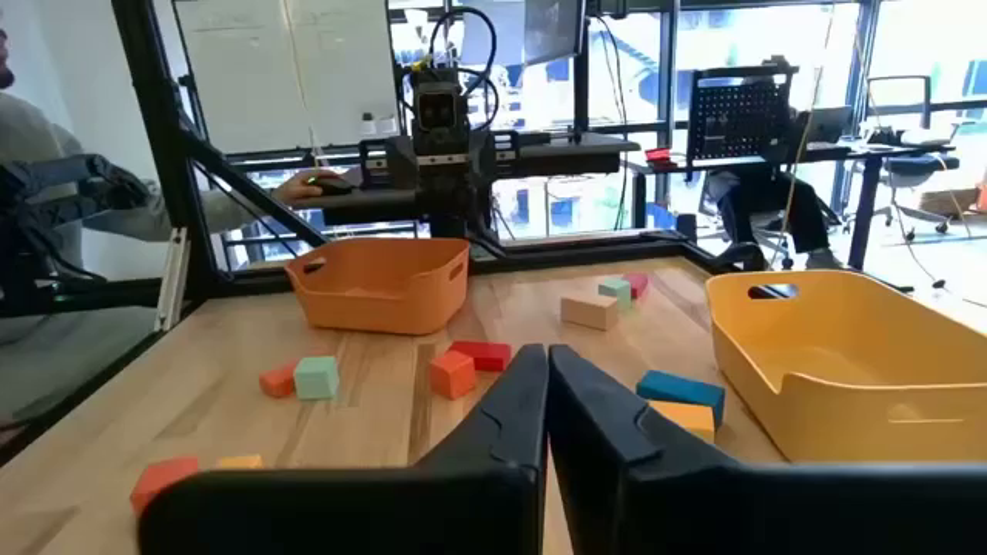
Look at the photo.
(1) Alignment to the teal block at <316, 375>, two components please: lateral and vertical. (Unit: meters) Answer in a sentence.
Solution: Shift it 0.178 metres to the left and 0.183 metres down.
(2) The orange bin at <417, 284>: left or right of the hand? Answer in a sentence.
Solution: It's left for the orange bin at <417, 284>.
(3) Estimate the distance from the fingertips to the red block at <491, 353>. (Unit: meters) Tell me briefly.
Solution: 0.385 metres in a straight line.
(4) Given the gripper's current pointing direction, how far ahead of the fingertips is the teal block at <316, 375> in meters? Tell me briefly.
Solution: About 0.293 metres.
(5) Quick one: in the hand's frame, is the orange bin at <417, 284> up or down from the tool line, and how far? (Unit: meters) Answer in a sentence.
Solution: The up/down move of the end effector in its own frame that lines it up with the orange bin at <417, 284> is 0.140 metres down.
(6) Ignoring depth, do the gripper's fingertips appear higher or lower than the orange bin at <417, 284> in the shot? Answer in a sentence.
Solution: The gripper's fingertips are lower in the shot.
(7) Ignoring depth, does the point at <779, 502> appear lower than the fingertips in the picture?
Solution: Yes.
